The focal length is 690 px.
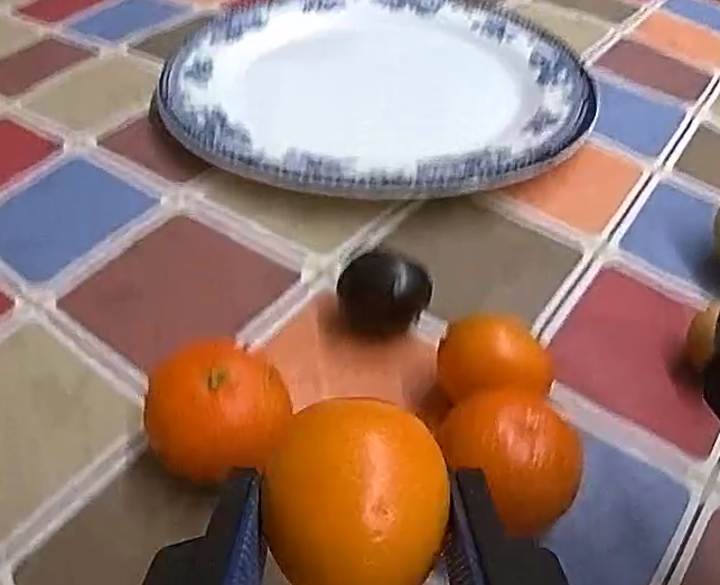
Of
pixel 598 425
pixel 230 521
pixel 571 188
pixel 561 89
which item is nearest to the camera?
pixel 230 521

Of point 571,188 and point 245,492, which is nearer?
point 245,492

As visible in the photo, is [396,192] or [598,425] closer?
[598,425]

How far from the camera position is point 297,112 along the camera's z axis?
12.50 inches

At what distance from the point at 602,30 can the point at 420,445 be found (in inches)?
15.60

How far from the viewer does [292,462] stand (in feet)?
0.341

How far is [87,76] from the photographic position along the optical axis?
35.5 centimetres

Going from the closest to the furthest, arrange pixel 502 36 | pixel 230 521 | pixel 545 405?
pixel 230 521
pixel 545 405
pixel 502 36

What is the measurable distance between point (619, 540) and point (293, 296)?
134 mm

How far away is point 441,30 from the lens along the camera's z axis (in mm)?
384

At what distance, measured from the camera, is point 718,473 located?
0.190 m

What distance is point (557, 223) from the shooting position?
27.0 cm

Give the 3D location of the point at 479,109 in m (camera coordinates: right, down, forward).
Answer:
(0.058, -0.089, 0.324)

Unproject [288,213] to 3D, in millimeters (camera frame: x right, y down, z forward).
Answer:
(-28, -31, 270)

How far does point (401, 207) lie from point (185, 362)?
0.416 feet

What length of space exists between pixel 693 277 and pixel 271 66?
0.234 m

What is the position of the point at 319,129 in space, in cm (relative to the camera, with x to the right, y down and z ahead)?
(-1.8, -7.4, 30.8)

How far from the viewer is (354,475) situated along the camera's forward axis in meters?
0.099

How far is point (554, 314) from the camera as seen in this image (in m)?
0.236

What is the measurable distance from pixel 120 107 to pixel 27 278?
12.4 cm

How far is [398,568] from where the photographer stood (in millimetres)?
94

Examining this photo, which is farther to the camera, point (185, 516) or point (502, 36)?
point (502, 36)

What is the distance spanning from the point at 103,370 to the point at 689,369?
0.199 m
